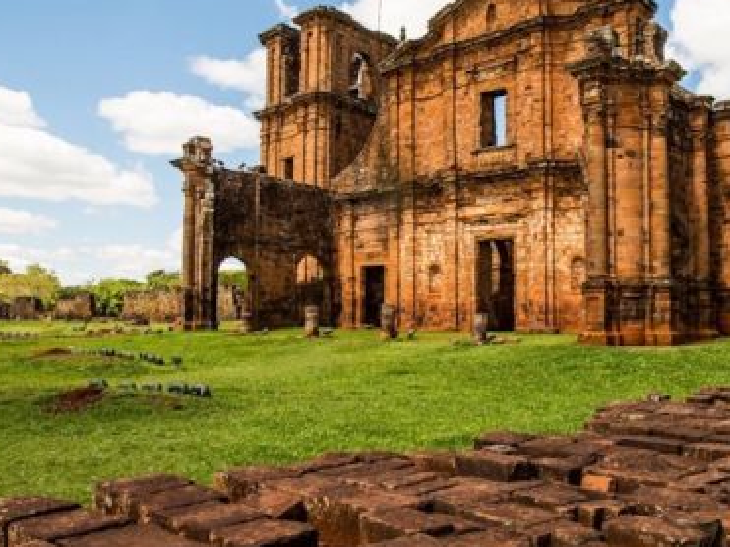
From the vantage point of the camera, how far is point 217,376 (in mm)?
14261

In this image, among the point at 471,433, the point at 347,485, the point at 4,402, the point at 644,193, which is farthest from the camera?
the point at 644,193

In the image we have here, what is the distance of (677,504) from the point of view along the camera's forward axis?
3965 millimetres

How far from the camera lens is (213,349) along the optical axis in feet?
65.9

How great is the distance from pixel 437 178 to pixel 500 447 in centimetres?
1925

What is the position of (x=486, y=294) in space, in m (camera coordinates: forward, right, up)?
(23.84, 4.28, -0.72)

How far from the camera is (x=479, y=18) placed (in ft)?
81.4

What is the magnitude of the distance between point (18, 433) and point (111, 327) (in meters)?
25.3

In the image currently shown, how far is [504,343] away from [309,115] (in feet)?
65.6

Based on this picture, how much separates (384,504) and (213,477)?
2.43m

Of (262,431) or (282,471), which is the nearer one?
(282,471)

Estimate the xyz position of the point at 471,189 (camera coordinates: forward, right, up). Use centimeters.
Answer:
(2365, 368, 284)

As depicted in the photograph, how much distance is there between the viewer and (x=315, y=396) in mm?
10913

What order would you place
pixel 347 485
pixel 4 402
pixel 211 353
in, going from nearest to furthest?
pixel 347 485, pixel 4 402, pixel 211 353

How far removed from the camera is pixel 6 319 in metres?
46.4

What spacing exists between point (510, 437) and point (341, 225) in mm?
22473

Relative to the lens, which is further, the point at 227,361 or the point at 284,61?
the point at 284,61

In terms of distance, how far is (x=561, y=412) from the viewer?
8995mm

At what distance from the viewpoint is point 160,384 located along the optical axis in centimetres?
1162

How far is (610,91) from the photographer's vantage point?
1617 centimetres

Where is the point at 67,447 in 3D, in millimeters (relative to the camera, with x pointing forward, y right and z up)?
(7759, -2942, -1798)

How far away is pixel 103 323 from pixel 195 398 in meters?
29.9
